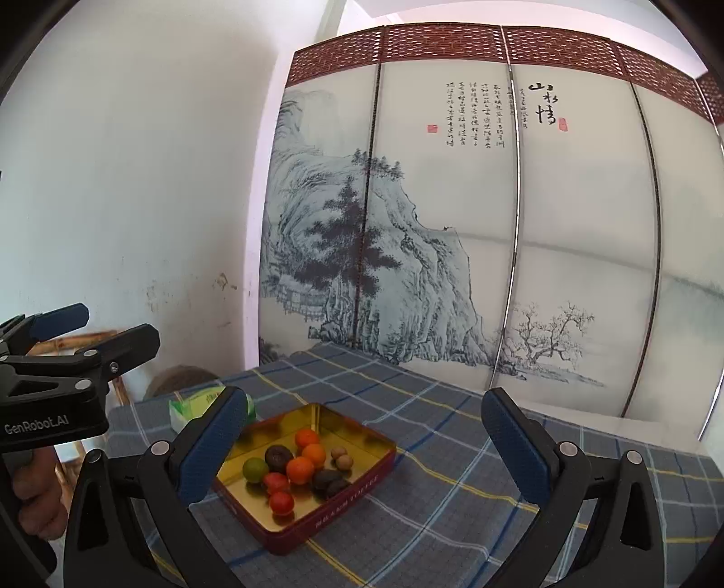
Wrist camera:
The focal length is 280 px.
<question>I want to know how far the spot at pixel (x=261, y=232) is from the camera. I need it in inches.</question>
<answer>44.5 inches</answer>
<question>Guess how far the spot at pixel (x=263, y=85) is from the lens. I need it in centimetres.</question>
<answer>97.8 centimetres</answer>
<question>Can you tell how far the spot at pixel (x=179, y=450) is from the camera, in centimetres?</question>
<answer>6.1 centimetres</answer>
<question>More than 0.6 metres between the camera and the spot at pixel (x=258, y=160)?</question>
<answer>yes</answer>
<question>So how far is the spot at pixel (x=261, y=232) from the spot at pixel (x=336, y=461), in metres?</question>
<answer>1.026 metres</answer>
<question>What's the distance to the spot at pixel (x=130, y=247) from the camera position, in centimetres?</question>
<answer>71.4 centimetres</answer>
